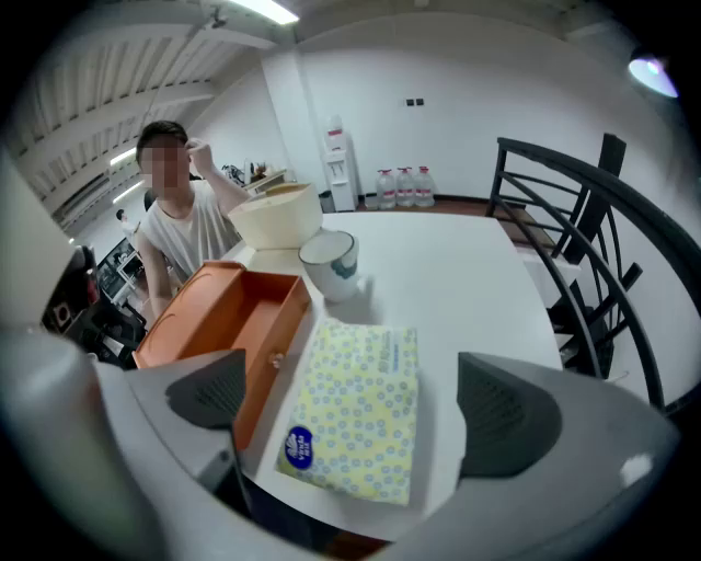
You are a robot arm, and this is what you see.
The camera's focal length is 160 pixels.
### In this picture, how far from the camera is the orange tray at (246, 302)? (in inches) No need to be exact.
Maybe 11 inches.

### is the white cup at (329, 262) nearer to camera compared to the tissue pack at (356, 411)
No.

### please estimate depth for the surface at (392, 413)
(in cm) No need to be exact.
It's about 11 centimetres away.

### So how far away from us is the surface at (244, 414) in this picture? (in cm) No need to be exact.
Estimated at 13 centimetres.

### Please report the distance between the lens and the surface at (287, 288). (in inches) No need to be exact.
About 10 inches from the camera.

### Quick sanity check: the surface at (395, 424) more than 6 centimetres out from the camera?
Yes.

